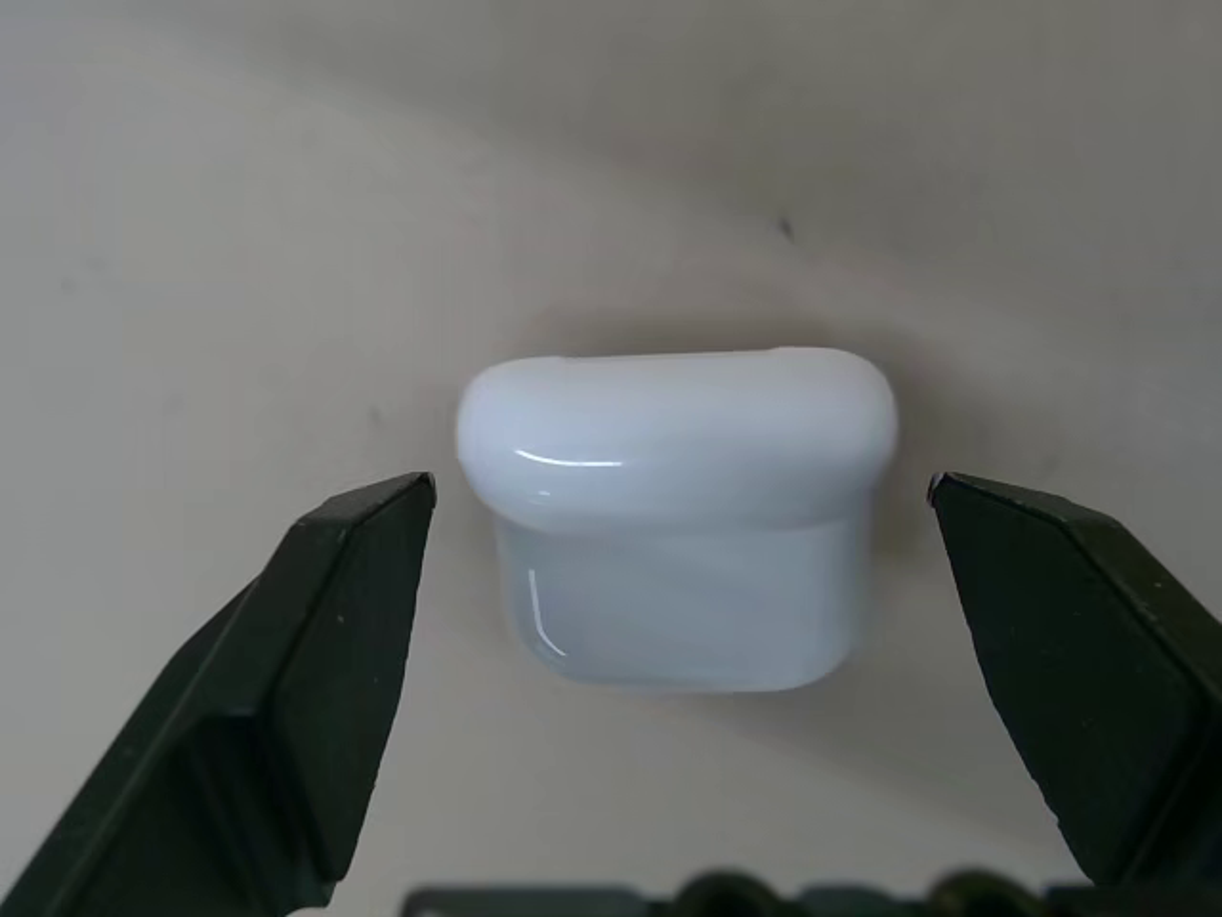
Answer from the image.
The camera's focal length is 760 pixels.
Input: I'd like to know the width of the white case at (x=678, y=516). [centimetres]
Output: About 4.6 centimetres.
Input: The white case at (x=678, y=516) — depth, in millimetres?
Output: About 87 millimetres.
